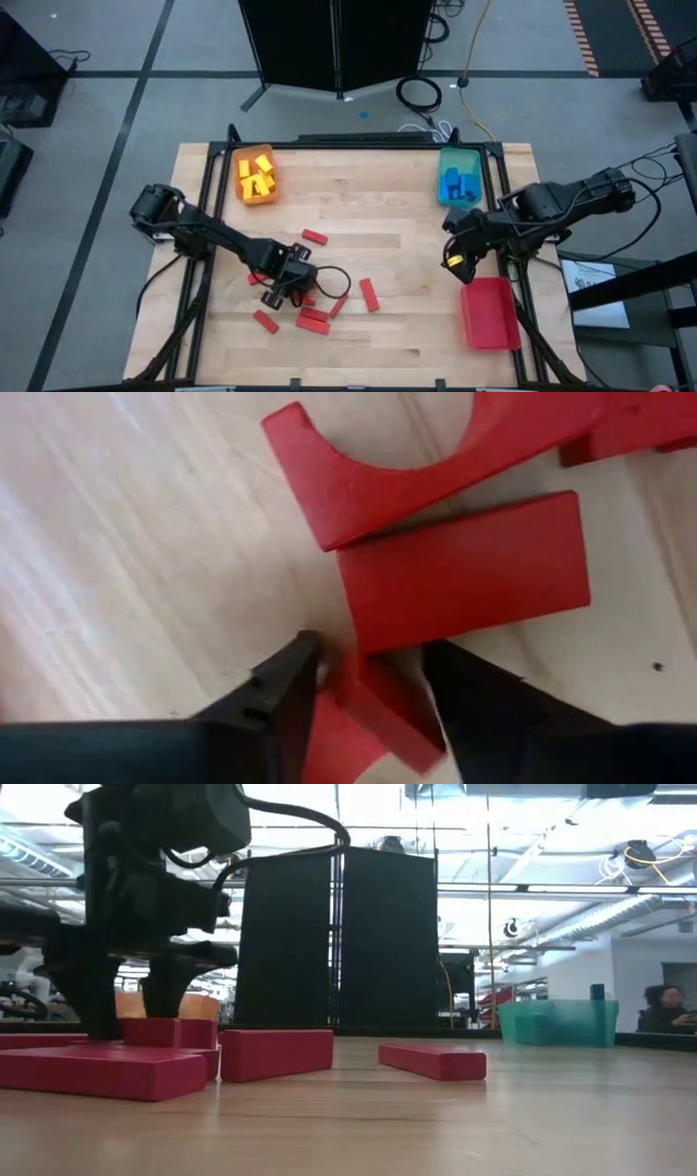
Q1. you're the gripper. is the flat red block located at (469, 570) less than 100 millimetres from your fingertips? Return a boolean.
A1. True

